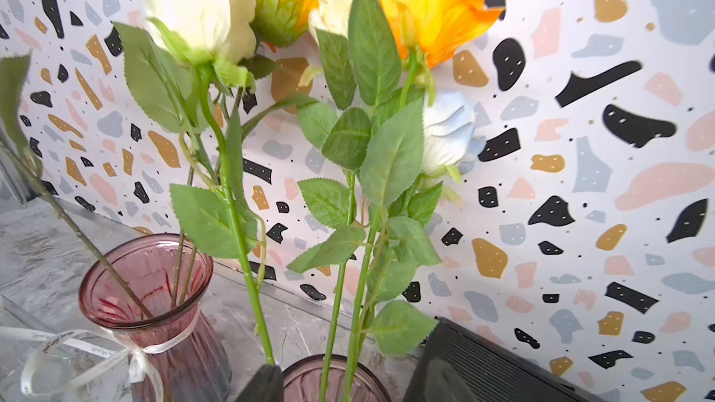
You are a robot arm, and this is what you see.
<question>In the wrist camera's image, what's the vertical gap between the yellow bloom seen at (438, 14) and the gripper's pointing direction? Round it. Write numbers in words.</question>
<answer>Four inches up</answer>
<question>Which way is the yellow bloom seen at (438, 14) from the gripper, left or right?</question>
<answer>Right</answer>
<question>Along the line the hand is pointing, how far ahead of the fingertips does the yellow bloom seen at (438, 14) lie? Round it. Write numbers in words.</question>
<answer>Six inches</answer>
